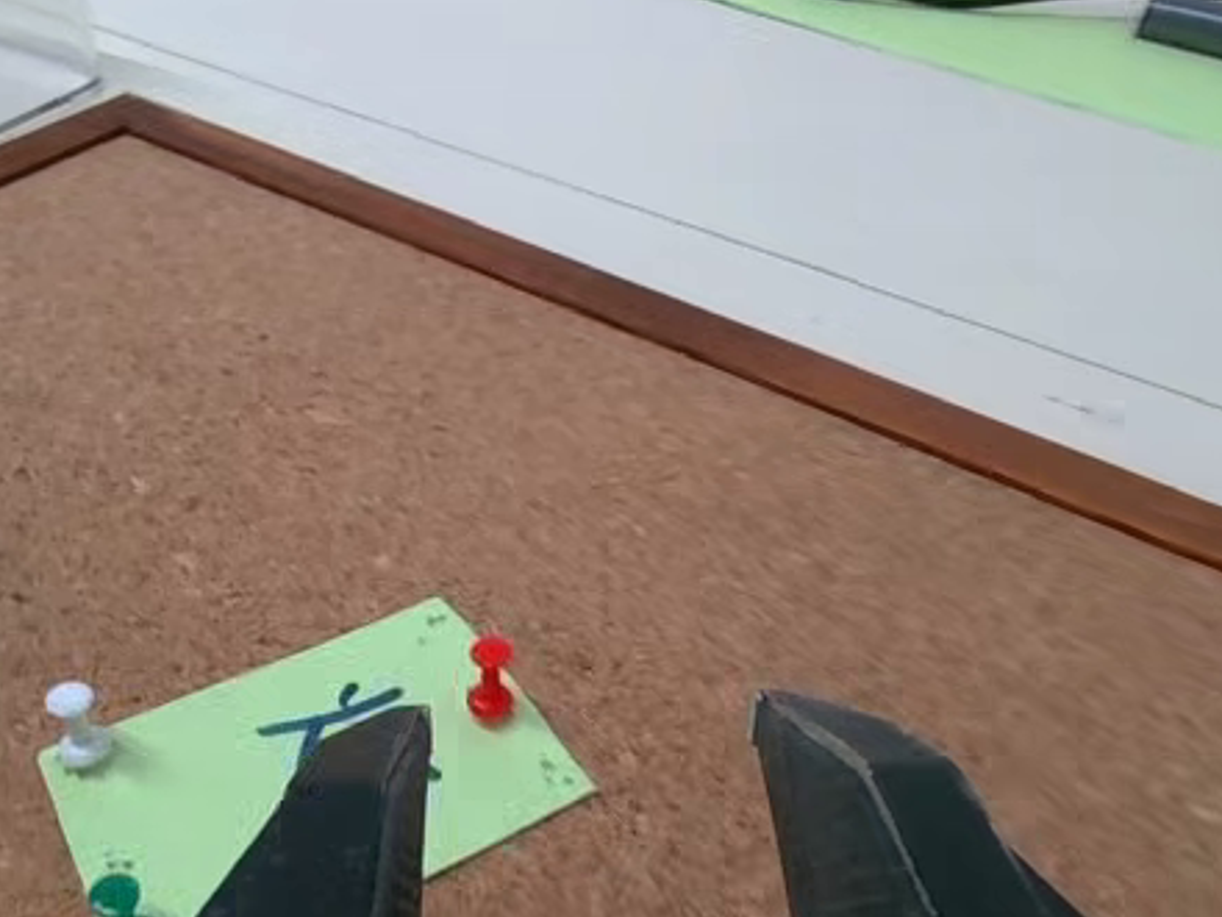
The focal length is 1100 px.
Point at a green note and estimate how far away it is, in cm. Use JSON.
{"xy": [173, 810], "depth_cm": 16.8}
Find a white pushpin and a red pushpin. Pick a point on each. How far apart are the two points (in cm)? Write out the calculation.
White pushpin: pixel (87, 746), depth ≈ 17.1 cm
Red pushpin: pixel (492, 704), depth ≈ 18.1 cm
Difference across the image ≈ 6.4 cm
Depth difference = 18.1 - 17.1 = 1.0 cm
Total distance = sqrt(difference across the image^2 + depth difference^2) = sqrt(6.4^2 + 1.0^2) = 6.5 cm
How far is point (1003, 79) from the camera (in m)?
0.426
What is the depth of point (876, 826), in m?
0.071
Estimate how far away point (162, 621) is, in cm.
19.5
